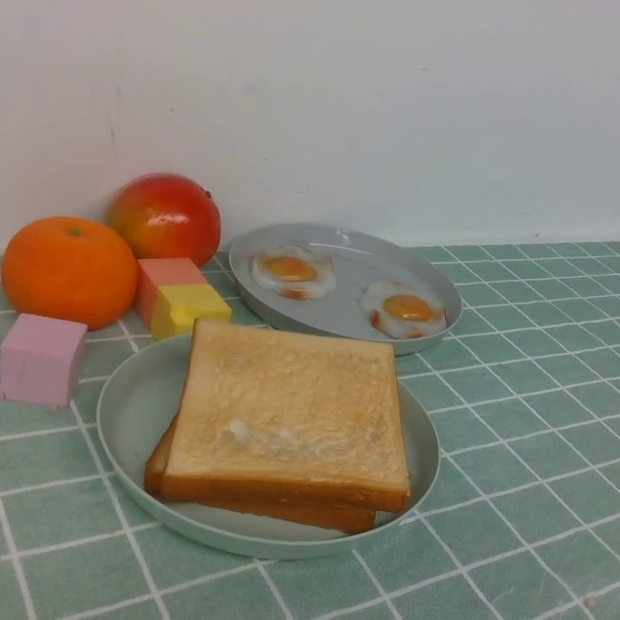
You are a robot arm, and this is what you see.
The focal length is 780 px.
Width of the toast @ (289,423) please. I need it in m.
The physical width of the toast @ (289,423) comes out to 0.117 metres.
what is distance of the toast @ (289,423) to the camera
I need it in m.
The camera sees the toast @ (289,423) at a depth of 0.403 metres.
